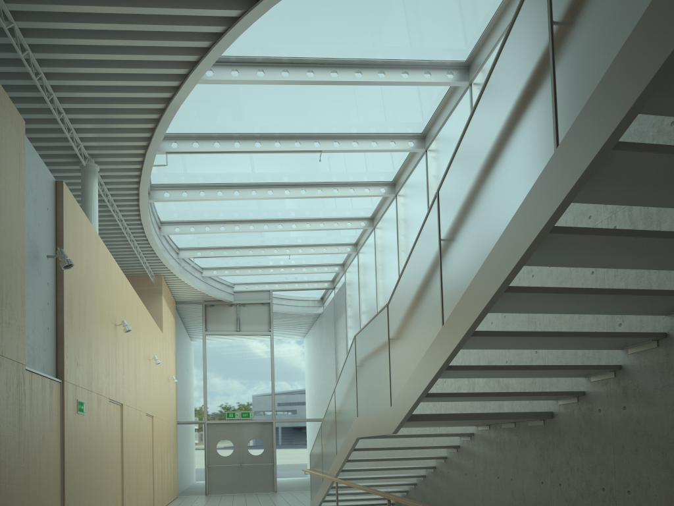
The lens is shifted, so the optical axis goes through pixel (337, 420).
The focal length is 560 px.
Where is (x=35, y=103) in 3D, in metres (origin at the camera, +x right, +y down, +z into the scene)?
(-3.37, -3.53, 6.24)

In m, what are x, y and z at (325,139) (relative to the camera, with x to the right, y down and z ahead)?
(-0.18, -4.30, 8.55)

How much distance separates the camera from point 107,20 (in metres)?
5.15

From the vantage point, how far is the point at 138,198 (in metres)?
8.99

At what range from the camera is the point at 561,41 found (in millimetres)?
2462

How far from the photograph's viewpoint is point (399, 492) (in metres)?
9.97

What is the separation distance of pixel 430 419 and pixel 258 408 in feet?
39.1

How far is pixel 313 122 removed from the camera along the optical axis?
26.6ft

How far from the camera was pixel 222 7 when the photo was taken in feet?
16.8

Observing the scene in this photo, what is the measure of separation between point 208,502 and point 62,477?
28.1 feet

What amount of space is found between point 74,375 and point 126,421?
9.36ft

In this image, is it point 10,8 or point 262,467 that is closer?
point 10,8

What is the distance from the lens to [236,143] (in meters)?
8.51

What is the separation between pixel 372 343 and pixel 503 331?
94.6 inches

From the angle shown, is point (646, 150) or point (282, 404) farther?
point (282, 404)

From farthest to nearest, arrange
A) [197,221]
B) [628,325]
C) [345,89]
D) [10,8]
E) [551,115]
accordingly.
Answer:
[197,221], [345,89], [10,8], [628,325], [551,115]

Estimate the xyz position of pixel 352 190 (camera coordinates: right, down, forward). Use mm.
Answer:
(295, -4375, 10656)

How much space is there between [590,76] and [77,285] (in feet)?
18.2

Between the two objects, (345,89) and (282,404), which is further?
(282,404)

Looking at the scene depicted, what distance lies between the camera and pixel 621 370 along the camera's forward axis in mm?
4396

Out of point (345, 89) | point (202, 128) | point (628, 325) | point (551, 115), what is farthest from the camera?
point (202, 128)

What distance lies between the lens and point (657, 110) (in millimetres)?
2272

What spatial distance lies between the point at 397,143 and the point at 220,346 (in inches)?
362
